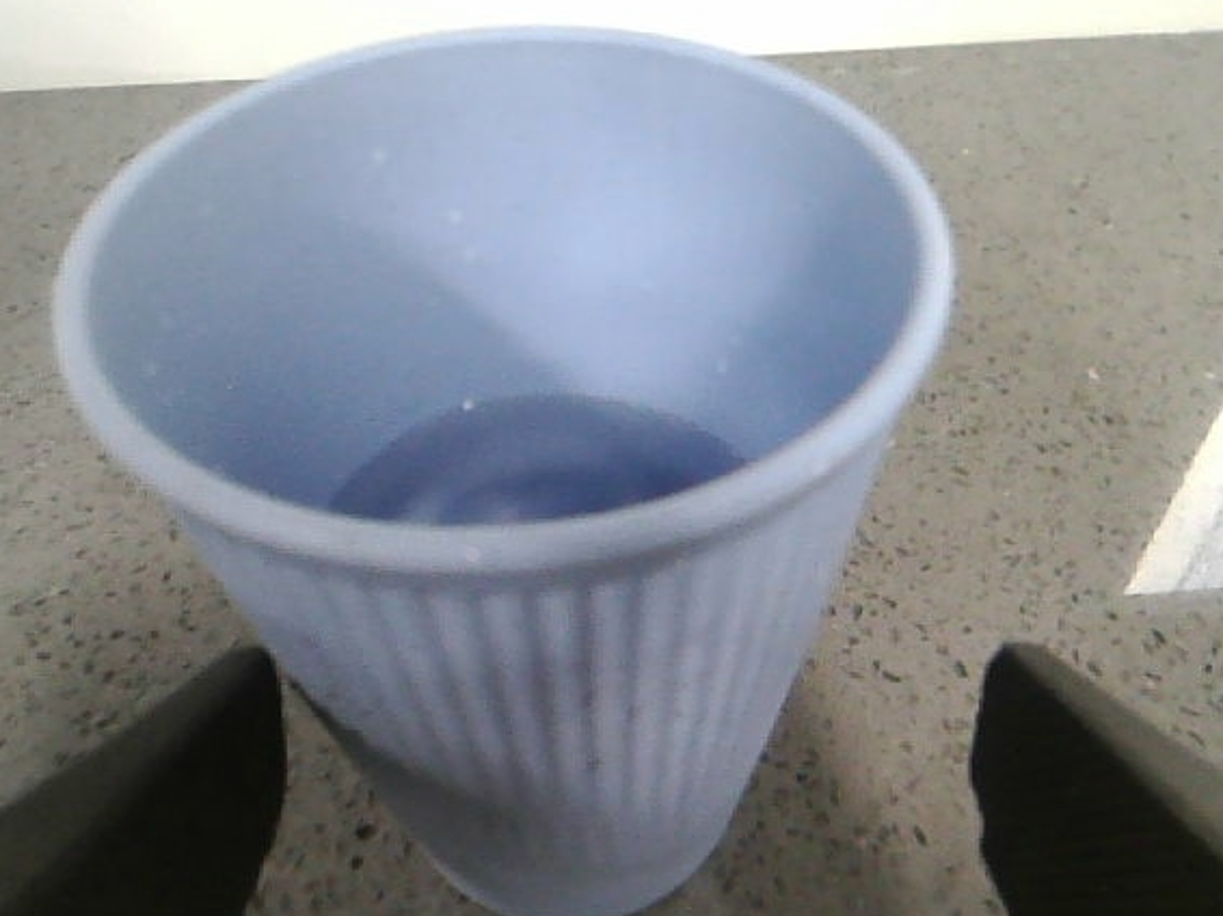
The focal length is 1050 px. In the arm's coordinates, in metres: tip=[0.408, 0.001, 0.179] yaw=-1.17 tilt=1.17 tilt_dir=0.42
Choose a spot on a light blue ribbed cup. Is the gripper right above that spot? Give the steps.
Light blue ribbed cup: pixel (411, 230)
Spot straight below the gripper: (664, 826)
Offset right in the picture ~ -0.027 m
Offset up in the picture ~ 0.051 m
Picture right, in the arm's axes = (cos(yaw), sin(yaw)) = (cos(-1.17), sin(-1.17)) = (0.390, -0.921)
Picture up, in the arm's axes = (-sin(yaw), cos(yaw)) = (0.921, 0.390)
Move = offset right * picture right + offset up * picture up = -0.027 * (0.390, -0.921) + 0.051 * (0.921, 0.390) = (0.036, 0.045) m
New position = tip + move = (0.408, 0.001) + (0.036, 0.045) = (0.444, 0.046) m
Length of the move = sqrt(0.036**2 + 0.045**2) = 0.058 m
Lined up (within 0.02 m)? 0.058 >= 0.02, so no
